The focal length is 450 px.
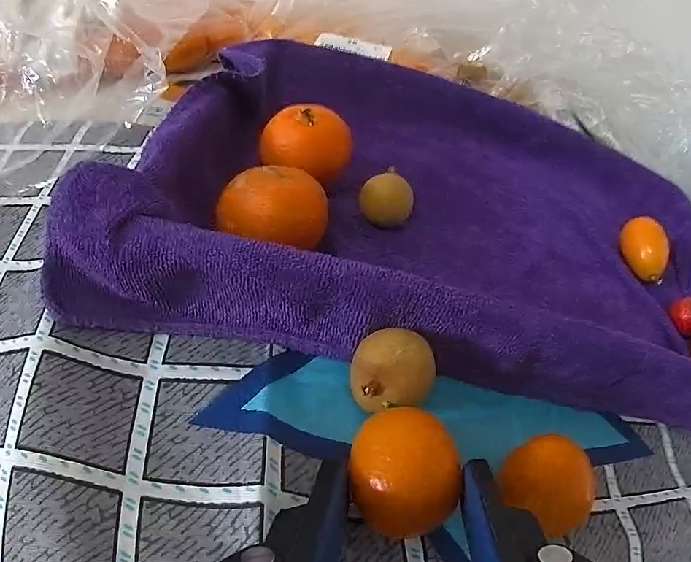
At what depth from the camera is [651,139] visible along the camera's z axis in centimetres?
35.9

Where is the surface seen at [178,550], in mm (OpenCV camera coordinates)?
(-46, 67, 96)

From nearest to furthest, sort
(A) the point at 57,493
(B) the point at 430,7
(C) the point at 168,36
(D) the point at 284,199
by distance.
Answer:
1. (A) the point at 57,493
2. (D) the point at 284,199
3. (C) the point at 168,36
4. (B) the point at 430,7

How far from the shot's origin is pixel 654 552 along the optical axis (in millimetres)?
115

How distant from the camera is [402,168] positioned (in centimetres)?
23.8

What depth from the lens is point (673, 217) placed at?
278 mm

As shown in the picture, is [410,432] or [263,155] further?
[263,155]

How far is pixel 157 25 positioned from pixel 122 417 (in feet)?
0.78

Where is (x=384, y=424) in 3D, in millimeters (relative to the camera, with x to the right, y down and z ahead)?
(10, 37, 111)

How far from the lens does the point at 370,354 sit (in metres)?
0.13

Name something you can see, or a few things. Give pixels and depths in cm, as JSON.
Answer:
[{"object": "purple towel", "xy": [483, 217], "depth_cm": 22.5}, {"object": "mandarin", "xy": [404, 472], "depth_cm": 9.9}]

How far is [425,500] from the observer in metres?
0.10

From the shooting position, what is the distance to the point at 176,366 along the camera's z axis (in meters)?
0.14

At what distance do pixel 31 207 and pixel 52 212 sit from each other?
71mm

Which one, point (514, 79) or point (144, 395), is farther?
point (514, 79)

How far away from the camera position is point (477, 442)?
138 millimetres

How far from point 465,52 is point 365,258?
0.852ft

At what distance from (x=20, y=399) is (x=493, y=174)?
26.3 centimetres
